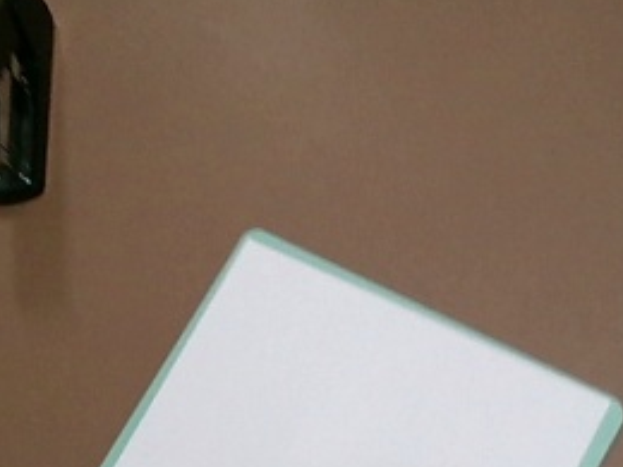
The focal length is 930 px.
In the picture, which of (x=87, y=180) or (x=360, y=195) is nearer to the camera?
(x=360, y=195)

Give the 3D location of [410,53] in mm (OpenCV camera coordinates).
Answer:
(56, -99, 543)

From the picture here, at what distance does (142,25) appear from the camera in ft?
1.99

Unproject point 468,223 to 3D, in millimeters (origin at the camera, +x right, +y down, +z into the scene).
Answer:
(81, -4, 488)

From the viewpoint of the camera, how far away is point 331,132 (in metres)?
0.53

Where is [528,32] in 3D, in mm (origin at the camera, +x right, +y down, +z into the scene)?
(119, -108, 529)

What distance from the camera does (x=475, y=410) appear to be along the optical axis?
44.1 centimetres

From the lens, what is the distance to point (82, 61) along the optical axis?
0.61 meters

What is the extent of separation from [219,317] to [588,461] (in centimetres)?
20.5

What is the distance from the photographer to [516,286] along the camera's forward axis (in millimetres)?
466

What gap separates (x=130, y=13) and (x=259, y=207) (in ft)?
0.57

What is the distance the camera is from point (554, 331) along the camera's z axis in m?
0.45

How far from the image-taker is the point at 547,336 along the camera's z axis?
17.73 inches

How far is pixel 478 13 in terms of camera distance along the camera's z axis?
54.3cm

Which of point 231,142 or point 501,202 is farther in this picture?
point 231,142

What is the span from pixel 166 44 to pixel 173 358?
20.6 cm

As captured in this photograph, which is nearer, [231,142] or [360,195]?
[360,195]

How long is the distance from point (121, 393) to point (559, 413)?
0.756ft

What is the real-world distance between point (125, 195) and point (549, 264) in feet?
0.81

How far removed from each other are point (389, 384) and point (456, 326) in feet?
0.14

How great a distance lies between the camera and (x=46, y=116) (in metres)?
0.59
